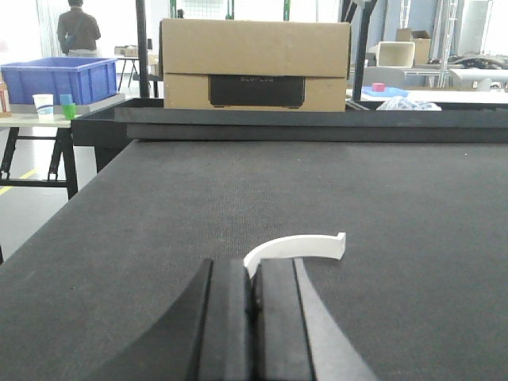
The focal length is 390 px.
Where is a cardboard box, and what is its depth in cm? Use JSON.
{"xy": [233, 65], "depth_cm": 94.3}
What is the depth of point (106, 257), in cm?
44.7
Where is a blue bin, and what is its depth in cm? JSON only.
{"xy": [89, 78], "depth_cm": 151.9}
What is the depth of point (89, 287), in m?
0.392
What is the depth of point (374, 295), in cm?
38.6
